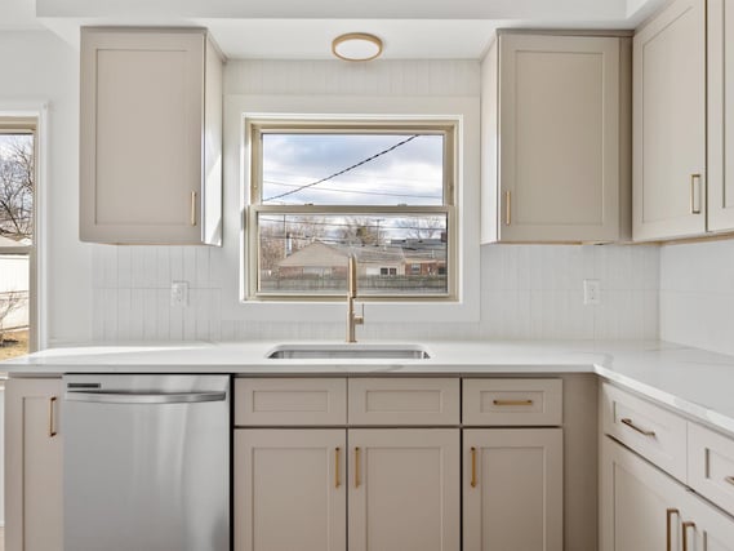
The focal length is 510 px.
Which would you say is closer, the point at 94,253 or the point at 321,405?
the point at 321,405

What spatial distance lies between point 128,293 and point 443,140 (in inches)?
66.1

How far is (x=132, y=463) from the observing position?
176cm

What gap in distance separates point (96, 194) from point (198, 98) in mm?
570

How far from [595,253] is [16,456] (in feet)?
8.22

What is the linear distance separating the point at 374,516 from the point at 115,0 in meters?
2.17

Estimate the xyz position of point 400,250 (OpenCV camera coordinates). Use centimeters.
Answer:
(17, -12, 253)

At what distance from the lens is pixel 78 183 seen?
7.83 feet

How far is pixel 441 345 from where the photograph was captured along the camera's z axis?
7.42 feet

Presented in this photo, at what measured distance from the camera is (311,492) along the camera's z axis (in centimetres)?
179

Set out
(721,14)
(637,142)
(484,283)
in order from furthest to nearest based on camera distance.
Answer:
(484,283), (637,142), (721,14)

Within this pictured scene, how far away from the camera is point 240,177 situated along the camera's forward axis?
239 cm

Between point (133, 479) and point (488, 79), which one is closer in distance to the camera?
point (133, 479)

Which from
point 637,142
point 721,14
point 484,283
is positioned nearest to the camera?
point 721,14

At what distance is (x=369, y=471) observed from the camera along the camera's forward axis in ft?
5.88

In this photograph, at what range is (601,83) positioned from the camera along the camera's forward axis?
2089 millimetres

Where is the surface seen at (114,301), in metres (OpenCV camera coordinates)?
(-1.19, 0.12, 2.40)

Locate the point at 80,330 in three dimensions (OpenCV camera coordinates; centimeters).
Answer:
(-134, 26, 240)

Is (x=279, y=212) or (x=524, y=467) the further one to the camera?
(x=279, y=212)

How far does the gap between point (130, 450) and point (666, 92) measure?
2.28 metres

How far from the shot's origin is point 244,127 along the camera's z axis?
242cm

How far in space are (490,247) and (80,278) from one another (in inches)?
76.1

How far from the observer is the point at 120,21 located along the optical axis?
6.69 feet
